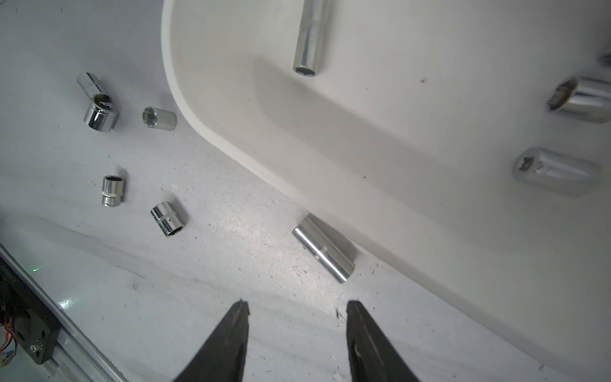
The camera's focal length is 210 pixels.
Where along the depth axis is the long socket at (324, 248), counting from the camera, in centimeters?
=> about 15.7 centimeters
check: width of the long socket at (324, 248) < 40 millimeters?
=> yes
